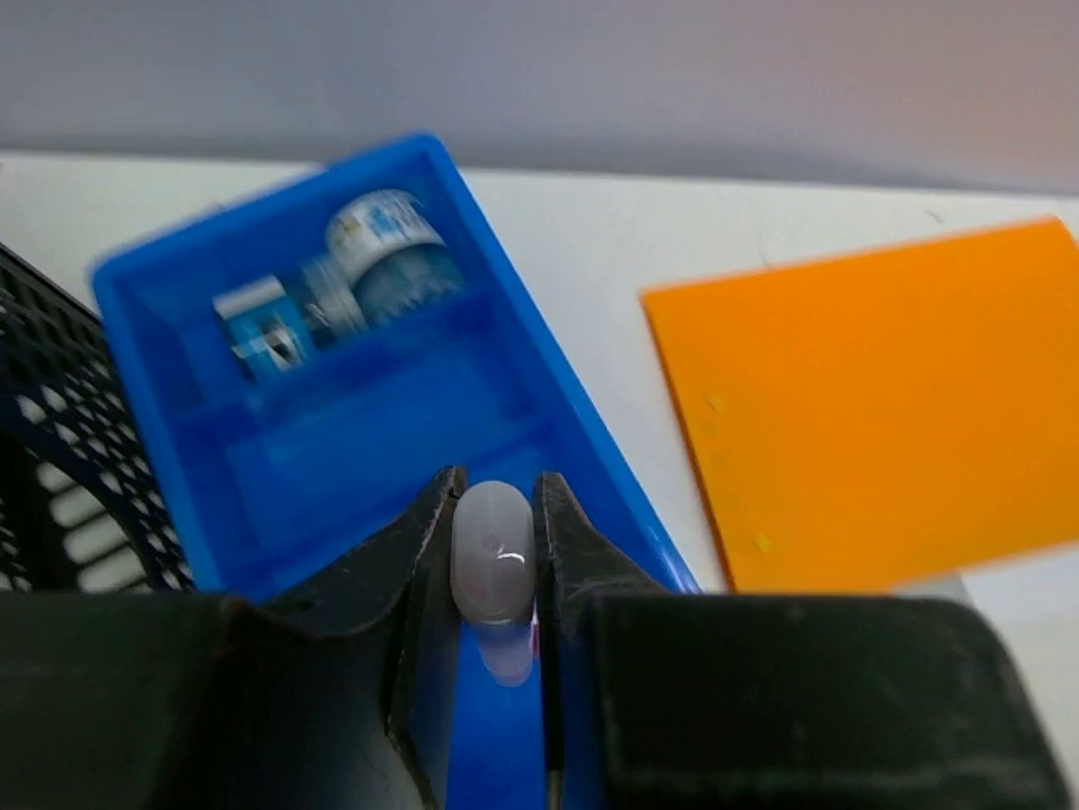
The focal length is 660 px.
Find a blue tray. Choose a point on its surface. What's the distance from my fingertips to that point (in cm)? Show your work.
Where the fingertips would meet: at (503, 486), depth ≈ 14.9 cm
Blue tray: at (282, 471), depth ≈ 38.3 cm
Ahead = object depth - fingertip depth = 38.3 - 14.9 = 23.4 cm
Right of the fingertips ≈ -13.7 cm
Down from the fingertips ≈ 1.8 cm
Distance = sqrt(ahead^2 + right^2 + down^2) = sqrt(23.4^2 + (-13.7)^2 + 1.8^2) = 27.2 cm
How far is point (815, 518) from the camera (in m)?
0.38
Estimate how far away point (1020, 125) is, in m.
0.40
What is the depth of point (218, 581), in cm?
29.0
